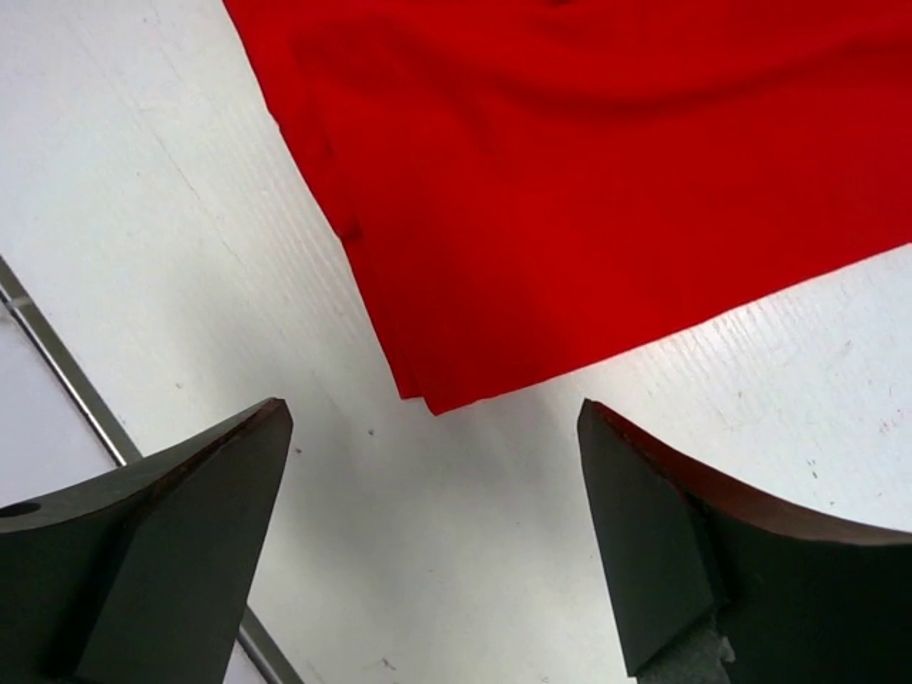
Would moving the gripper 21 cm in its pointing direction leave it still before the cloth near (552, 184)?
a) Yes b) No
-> b)
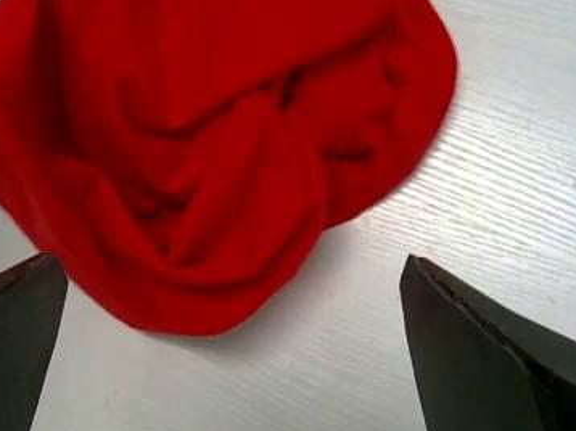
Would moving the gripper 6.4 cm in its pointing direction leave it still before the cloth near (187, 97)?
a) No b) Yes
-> b)
